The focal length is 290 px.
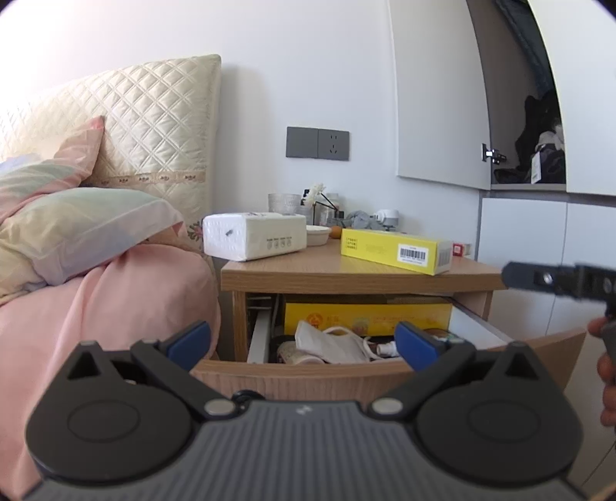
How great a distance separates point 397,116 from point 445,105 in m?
0.183

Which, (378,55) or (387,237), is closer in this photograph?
(387,237)

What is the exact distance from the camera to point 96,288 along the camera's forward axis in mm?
245

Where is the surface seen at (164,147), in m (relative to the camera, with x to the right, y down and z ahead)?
(-0.317, -0.245, 0.551)

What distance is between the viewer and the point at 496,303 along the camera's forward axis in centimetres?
72.3

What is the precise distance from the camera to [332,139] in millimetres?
726

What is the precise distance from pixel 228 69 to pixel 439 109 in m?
0.627

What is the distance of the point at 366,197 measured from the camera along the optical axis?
30.16 inches

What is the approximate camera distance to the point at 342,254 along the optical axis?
1.417 feet

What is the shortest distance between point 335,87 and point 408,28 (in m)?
0.357

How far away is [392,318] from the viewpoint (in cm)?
39.7

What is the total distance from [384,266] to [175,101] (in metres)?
0.579

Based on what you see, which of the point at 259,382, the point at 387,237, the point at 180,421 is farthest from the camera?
the point at 387,237

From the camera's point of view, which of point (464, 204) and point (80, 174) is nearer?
point (80, 174)

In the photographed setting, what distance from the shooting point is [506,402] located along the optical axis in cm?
5.0

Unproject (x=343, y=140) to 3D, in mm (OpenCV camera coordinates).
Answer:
(103, -314, 729)

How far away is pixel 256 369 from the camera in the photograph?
0.172m

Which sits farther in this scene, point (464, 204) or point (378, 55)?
point (464, 204)

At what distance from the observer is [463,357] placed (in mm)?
77

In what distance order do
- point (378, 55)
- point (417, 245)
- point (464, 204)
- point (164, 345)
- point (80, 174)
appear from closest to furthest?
point (164, 345)
point (417, 245)
point (80, 174)
point (378, 55)
point (464, 204)

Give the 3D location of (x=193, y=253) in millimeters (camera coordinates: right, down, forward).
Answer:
(-238, -7, 574)

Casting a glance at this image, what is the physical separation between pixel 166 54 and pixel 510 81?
117.9cm

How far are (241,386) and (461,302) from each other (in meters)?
0.395
